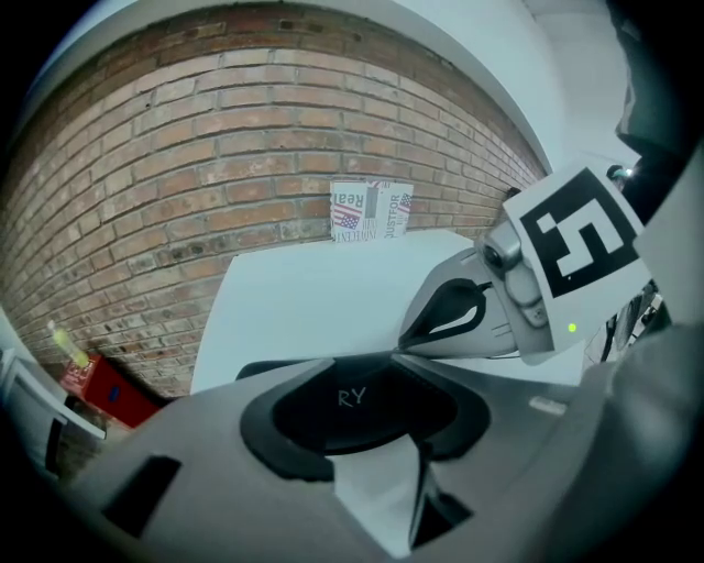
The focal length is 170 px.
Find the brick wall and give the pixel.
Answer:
(219, 153)

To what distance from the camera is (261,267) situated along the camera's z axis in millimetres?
336

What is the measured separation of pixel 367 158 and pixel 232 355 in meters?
0.539

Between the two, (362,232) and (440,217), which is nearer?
(362,232)

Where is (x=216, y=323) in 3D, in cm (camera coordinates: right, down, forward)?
(-20.5, 6.6, 19.5)

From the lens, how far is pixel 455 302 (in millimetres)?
149

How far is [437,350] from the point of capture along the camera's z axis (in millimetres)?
126

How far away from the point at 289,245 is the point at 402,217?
0.356 m

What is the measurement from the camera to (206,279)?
38.0 cm

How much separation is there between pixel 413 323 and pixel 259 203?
43.4 centimetres

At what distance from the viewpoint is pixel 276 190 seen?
366mm

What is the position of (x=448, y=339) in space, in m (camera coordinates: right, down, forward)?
(0.075, 0.050, 0.122)

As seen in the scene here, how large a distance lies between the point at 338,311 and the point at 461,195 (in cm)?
78.2

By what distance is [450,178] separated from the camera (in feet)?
1.875

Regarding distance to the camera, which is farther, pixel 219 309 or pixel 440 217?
pixel 440 217

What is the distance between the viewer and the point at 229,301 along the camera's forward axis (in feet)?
0.777

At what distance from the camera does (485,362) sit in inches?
6.49

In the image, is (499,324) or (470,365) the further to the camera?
(470,365)
